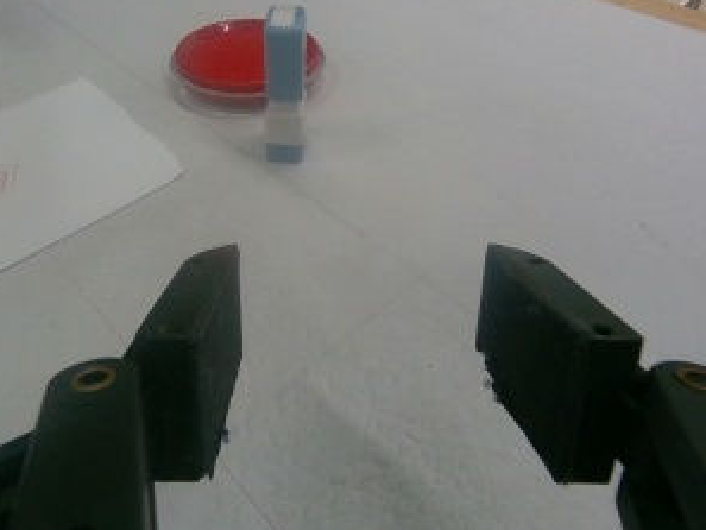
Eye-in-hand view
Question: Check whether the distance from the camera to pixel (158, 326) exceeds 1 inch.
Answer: yep

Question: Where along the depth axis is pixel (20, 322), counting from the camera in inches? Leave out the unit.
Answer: 6.4

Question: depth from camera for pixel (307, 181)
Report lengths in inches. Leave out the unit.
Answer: 8.7

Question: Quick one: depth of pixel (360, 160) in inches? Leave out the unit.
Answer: 9.1

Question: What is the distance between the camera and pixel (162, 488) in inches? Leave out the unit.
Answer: 5.2

